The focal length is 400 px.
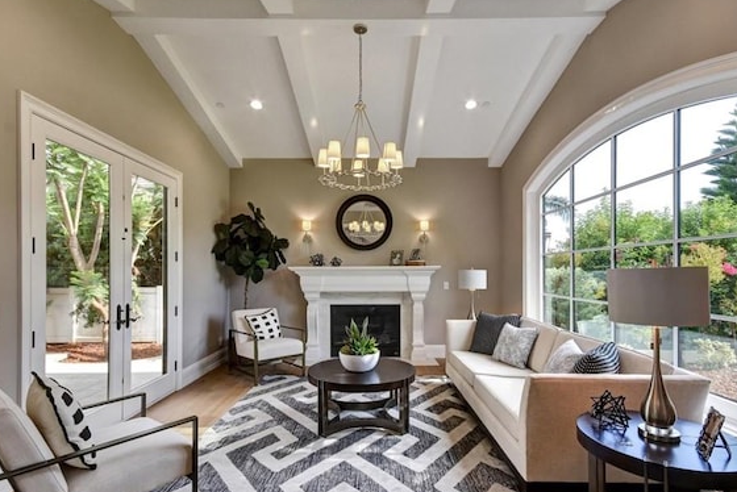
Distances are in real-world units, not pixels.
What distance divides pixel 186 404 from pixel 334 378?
1825 millimetres

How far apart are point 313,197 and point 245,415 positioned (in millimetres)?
3271

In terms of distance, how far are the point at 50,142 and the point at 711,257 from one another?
4.55 meters

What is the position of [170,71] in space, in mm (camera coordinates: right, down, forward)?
(-2056, -1809, 4138)

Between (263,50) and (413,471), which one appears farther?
(263,50)

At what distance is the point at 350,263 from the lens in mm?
5997

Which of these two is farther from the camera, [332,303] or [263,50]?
[332,303]

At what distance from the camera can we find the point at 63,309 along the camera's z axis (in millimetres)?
2940

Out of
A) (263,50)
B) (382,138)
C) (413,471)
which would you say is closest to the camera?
(413,471)

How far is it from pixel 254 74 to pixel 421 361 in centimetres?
427

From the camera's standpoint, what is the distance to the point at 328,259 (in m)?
5.99

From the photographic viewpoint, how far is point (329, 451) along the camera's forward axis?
2.95m

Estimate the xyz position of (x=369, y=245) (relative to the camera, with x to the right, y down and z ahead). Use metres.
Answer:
(0.01, -0.01, 5.97)

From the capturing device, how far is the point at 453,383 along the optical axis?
446cm

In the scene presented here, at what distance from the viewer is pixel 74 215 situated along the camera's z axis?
3061mm

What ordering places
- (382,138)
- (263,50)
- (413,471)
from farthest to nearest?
(382,138) → (263,50) → (413,471)

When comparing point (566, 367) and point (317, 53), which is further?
point (317, 53)

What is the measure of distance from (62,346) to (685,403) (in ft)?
13.3

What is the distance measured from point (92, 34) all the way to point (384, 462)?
158 inches

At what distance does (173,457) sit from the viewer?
2.02 m

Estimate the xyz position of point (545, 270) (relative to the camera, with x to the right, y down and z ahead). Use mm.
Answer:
(2201, 302, 5054)

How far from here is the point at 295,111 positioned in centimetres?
502

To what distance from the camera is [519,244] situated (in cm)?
537
